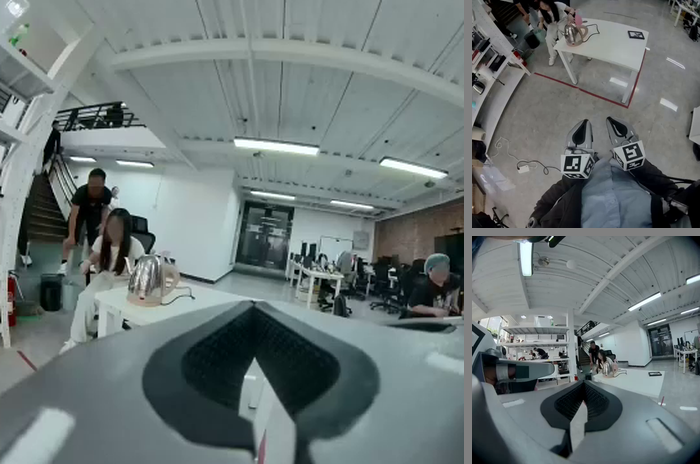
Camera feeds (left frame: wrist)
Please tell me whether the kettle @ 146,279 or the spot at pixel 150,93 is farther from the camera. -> The spot at pixel 150,93, it's more distant.
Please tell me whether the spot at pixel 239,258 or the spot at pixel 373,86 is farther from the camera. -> The spot at pixel 239,258, it's more distant.
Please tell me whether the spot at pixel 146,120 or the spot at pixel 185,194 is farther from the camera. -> The spot at pixel 185,194, it's more distant.
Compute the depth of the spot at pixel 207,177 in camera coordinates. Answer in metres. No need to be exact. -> Depth: 4.5 m.
